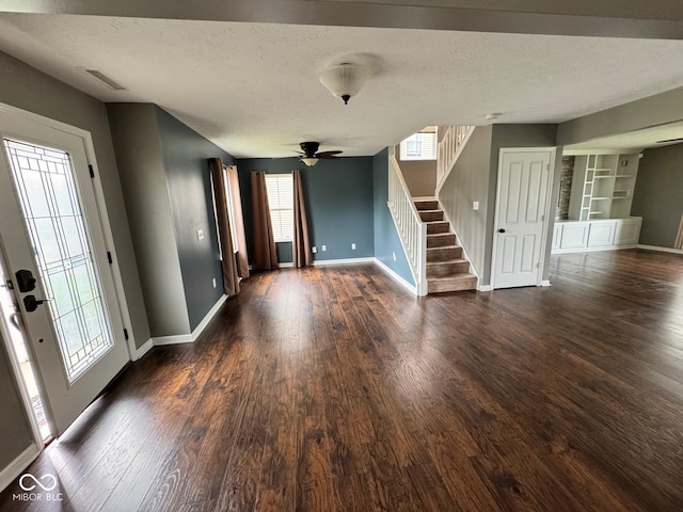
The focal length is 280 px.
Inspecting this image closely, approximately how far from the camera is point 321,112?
115 inches

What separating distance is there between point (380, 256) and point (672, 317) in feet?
13.9

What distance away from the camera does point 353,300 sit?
4.14 m

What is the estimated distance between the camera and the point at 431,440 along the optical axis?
5.53ft

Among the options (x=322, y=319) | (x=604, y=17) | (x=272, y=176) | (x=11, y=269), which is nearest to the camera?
(x=604, y=17)

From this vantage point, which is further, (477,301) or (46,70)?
(477,301)

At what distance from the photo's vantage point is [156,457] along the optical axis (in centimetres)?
164

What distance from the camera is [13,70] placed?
1656 millimetres

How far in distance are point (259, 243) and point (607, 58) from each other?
18.7 ft

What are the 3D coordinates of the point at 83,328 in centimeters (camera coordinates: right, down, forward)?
(-196, 55, 213)

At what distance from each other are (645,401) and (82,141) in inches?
180

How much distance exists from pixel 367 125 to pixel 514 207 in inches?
96.1

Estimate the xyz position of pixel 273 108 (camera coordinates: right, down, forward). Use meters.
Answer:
(-0.66, -1.44, 2.73)

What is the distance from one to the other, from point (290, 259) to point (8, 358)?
4.98 metres

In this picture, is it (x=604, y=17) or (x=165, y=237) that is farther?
(x=165, y=237)

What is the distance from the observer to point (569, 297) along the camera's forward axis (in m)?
3.95

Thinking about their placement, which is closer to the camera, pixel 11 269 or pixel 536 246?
pixel 11 269

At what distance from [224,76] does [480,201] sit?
11.8 ft

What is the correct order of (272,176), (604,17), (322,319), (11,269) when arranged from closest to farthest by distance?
(604,17), (11,269), (322,319), (272,176)

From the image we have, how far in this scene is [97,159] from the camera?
235cm

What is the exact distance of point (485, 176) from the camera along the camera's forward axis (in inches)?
157

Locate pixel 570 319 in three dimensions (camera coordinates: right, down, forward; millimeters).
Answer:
(2651, 735, 3248)

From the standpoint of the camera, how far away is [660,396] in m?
1.98
